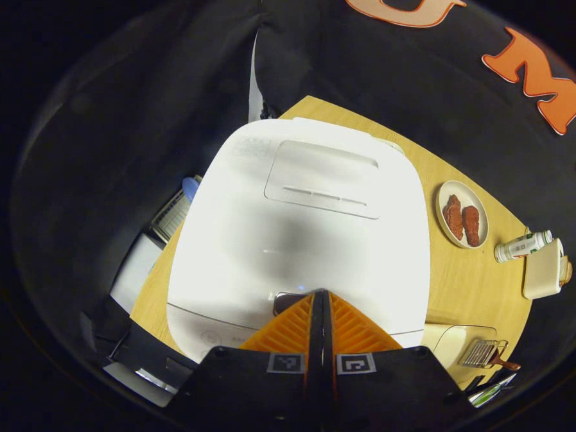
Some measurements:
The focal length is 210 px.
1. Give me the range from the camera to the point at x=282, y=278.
151 millimeters
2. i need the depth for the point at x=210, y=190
178 millimeters
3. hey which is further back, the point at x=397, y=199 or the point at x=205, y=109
The point at x=205, y=109
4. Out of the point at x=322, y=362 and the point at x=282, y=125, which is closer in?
The point at x=322, y=362
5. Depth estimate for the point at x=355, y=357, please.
61 millimeters
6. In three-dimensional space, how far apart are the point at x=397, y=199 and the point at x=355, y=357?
176 millimeters
